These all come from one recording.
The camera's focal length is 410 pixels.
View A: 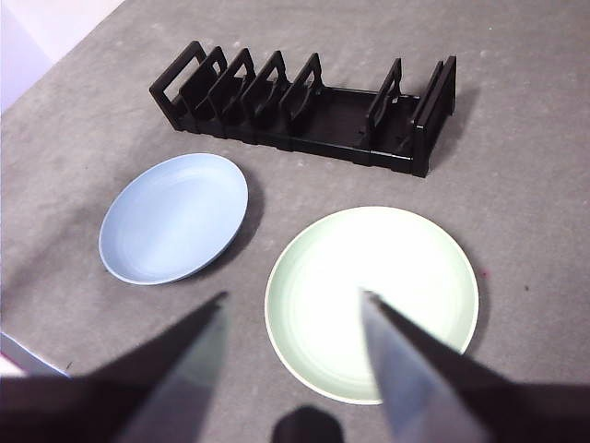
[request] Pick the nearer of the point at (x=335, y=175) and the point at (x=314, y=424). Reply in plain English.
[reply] In the comparison between the point at (x=335, y=175) and the point at (x=314, y=424), the closer to the camera is the point at (x=314, y=424).
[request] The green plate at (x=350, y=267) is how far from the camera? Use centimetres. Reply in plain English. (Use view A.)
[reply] Along the camera's viewing axis, the green plate at (x=350, y=267) is 44.4 centimetres out.
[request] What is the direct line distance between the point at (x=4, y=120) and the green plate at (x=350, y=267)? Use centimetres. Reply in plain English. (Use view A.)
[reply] Measured in 3D, the distance from the point at (x=4, y=120) to the green plate at (x=350, y=267) is 78.8 centimetres.
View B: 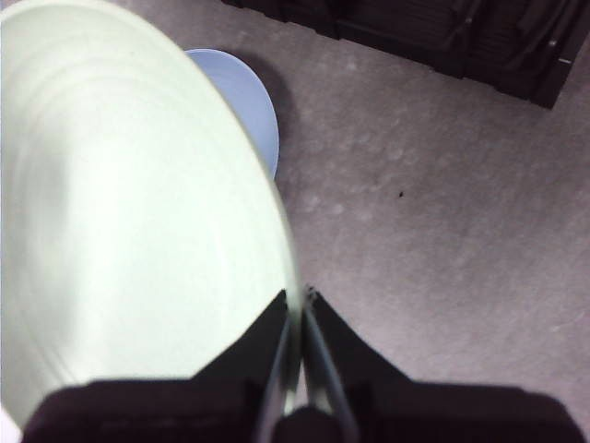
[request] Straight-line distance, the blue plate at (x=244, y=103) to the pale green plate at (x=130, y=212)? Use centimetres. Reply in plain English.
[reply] The estimated distance from the pale green plate at (x=130, y=212) to the blue plate at (x=244, y=103) is 24.7 centimetres.
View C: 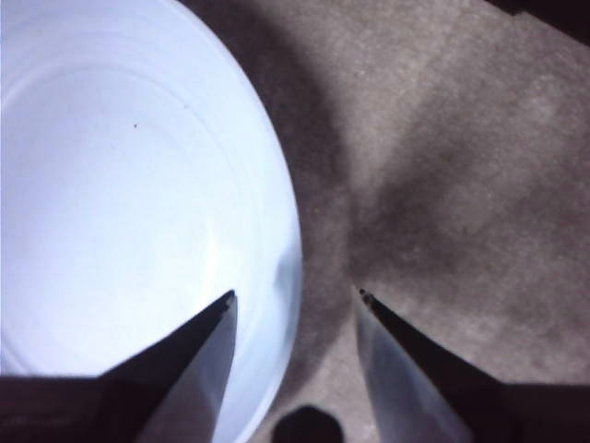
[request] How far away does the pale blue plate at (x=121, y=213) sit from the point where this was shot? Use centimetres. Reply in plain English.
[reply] From the viewpoint of this photo, the pale blue plate at (x=121, y=213) is 17.3 centimetres away.
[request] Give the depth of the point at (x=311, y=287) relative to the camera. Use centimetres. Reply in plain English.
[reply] The point at (x=311, y=287) sits 15.5 centimetres from the camera.
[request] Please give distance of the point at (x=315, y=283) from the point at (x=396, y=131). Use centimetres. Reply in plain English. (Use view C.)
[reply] The point at (x=315, y=283) and the point at (x=396, y=131) are 6.1 centimetres apart.
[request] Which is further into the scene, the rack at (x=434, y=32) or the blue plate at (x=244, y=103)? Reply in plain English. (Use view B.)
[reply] Given the rack at (x=434, y=32) and the blue plate at (x=244, y=103), the farther one from the lens is the blue plate.
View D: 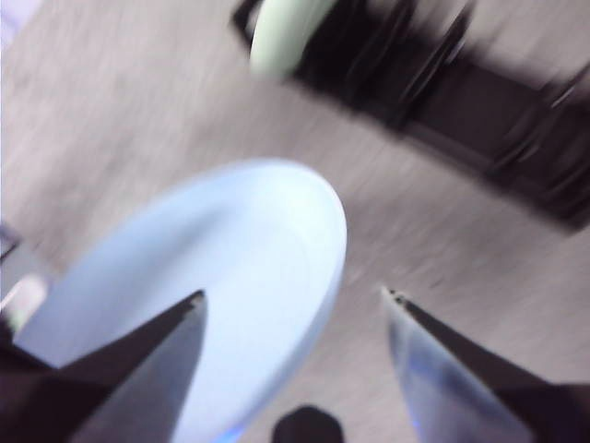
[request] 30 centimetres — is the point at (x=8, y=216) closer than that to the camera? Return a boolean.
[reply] False
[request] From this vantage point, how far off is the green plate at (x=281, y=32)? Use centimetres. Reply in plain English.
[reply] Judging by eye, the green plate at (x=281, y=32) is 37.0 centimetres from the camera.
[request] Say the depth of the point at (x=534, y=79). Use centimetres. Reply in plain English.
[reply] The range from the camera to the point at (x=534, y=79) is 41.6 centimetres.
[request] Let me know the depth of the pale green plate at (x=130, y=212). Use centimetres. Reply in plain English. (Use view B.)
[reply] The distance from the camera to the pale green plate at (x=130, y=212) comes out to 18.2 centimetres.
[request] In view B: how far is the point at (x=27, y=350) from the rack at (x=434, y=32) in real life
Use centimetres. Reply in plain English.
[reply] Taking depth into account, the rack at (x=434, y=32) and the point at (x=27, y=350) are 35.0 centimetres apart.
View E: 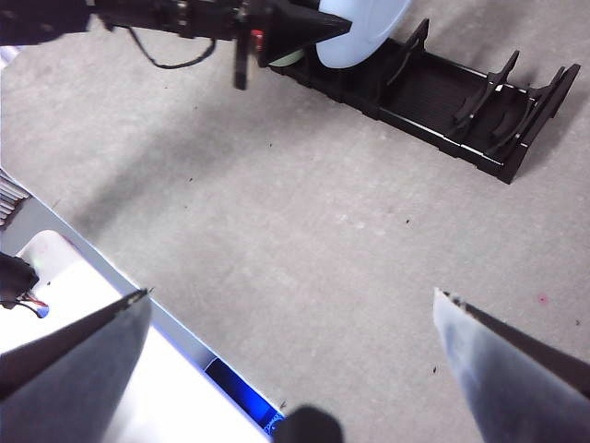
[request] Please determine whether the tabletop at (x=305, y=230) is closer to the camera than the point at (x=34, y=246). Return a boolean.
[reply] True
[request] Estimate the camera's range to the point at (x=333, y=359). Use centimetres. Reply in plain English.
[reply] Measured from the camera, the point at (x=333, y=359) is 45.1 centimetres away.
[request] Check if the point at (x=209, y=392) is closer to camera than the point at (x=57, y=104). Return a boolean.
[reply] True
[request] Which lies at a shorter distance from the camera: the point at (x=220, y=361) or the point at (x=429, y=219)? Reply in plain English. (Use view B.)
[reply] Of the point at (x=220, y=361) and the point at (x=429, y=219), nearest the camera position is the point at (x=220, y=361).
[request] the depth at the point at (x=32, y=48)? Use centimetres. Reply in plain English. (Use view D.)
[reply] Looking through the camera, the point at (x=32, y=48) is about 68.0 centimetres away.
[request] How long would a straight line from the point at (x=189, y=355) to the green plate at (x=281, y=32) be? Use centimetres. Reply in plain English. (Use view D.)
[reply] In the real scene, the point at (x=189, y=355) and the green plate at (x=281, y=32) are separated by 32.8 centimetres, point to point.
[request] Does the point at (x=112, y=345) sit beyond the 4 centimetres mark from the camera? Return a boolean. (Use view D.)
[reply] True
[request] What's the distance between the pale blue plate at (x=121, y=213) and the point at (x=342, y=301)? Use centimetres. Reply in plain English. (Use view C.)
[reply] Measured in 3D, the distance from the pale blue plate at (x=121, y=213) to the point at (x=342, y=301) is 9.8 centimetres.
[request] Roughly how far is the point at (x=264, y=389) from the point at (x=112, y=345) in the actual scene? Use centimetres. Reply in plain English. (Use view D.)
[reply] In the real scene, the point at (x=264, y=389) and the point at (x=112, y=345) are separated by 12.6 centimetres, point to point.
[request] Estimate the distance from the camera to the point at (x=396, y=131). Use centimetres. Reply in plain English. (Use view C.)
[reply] The distance from the camera to the point at (x=396, y=131) comes out to 14.0 centimetres.
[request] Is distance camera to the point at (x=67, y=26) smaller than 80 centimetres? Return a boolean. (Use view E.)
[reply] True
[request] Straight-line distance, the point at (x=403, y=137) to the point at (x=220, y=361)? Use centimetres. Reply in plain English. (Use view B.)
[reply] The real-world distance between the point at (x=403, y=137) and the point at (x=220, y=361) is approximately 29.9 centimetres.
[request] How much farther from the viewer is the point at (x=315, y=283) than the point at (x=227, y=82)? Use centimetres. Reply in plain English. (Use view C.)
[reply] The depth gap between the point at (x=227, y=82) and the farther point at (x=315, y=283) is 2.2 centimetres.
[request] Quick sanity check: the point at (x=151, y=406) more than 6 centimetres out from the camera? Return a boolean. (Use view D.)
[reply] True
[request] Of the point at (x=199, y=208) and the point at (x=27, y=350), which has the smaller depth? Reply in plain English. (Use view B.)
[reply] Of the point at (x=199, y=208) and the point at (x=27, y=350), the lower depth value goes to the point at (x=199, y=208).
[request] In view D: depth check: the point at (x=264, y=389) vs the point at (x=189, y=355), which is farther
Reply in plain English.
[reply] Of the point at (x=264, y=389) and the point at (x=189, y=355), the more remote from the camera is the point at (x=264, y=389).
